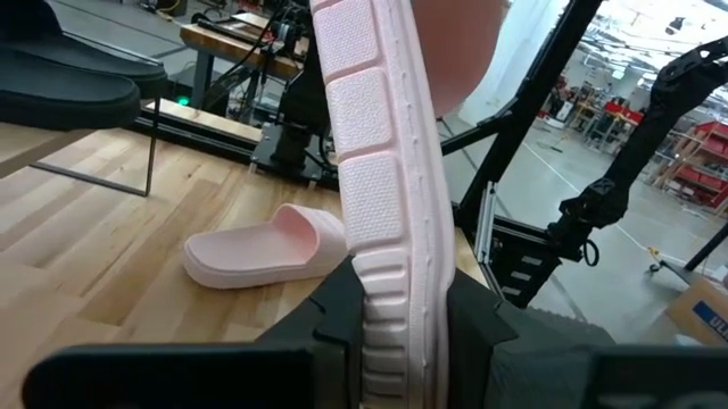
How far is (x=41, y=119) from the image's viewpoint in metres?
0.28

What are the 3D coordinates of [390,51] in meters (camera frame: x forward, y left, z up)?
(0.091, -0.006, 0.039)

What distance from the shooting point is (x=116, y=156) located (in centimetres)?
55.7

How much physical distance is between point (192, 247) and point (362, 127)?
0.36 meters

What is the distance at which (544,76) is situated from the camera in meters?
0.59

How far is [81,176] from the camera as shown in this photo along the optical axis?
0.49 metres

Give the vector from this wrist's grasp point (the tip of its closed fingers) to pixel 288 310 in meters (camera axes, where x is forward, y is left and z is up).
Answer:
(0.303, 0.098, -0.096)

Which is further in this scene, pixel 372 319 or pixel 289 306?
pixel 289 306

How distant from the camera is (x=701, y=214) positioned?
15.407 feet

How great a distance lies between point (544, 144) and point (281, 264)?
529.1 cm

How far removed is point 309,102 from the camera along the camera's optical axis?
2.024 ft

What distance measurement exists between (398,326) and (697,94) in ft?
2.55

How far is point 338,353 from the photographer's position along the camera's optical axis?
56mm

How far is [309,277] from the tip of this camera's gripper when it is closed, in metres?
0.37

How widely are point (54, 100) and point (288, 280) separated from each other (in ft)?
0.91

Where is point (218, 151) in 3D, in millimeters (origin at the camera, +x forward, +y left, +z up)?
(659, 264, 101)

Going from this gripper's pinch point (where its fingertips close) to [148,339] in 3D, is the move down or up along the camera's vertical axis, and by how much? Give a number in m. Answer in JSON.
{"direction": "down", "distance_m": 0.100}

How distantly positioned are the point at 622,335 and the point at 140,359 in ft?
10.05

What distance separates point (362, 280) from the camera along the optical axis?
0.09 metres

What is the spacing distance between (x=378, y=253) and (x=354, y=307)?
0.68 inches

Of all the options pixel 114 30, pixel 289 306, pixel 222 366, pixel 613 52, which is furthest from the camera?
pixel 613 52

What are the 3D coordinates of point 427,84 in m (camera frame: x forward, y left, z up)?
(0.092, -0.015, 0.031)

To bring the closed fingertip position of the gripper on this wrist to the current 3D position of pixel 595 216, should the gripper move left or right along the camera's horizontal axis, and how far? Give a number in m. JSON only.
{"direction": "right", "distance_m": 0.450}

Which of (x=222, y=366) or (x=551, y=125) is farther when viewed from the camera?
(x=551, y=125)

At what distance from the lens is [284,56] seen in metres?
1.64

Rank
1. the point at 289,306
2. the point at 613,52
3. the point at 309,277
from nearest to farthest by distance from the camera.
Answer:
the point at 289,306, the point at 309,277, the point at 613,52

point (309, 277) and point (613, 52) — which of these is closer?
point (309, 277)
